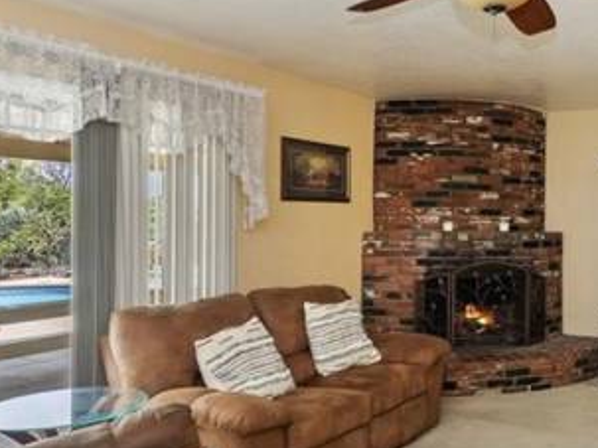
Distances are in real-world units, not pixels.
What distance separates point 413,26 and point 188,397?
7.05 feet

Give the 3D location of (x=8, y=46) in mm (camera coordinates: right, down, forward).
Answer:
(-1247, -803, 3409)

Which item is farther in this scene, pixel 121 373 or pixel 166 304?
pixel 166 304

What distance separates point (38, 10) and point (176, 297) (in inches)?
65.8

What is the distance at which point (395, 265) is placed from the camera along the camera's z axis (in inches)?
216

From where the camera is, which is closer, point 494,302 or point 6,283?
point 6,283

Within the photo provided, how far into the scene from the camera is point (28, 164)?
12.3ft

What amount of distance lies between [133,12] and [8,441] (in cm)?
215

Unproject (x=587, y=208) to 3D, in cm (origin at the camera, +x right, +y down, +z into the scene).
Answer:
(263, -14, 566)

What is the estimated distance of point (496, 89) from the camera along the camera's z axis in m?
4.98

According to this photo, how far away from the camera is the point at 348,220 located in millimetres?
5465

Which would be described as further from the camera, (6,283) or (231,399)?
(6,283)

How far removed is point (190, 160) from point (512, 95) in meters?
2.62

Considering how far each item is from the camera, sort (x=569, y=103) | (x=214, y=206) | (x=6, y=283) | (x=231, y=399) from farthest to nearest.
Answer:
(x=569, y=103) → (x=214, y=206) → (x=6, y=283) → (x=231, y=399)

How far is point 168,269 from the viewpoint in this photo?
418 centimetres

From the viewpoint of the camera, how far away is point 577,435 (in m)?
3.91

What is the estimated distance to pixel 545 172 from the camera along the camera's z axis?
19.3ft

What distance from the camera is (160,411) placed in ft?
8.98

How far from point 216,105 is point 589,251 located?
11.6 ft

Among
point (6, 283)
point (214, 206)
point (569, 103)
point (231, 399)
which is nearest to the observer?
point (231, 399)

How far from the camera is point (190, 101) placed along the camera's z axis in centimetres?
414

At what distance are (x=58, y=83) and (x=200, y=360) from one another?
5.00 feet

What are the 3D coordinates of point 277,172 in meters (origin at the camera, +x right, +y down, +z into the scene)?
(-0.10, -0.36, 4.86)
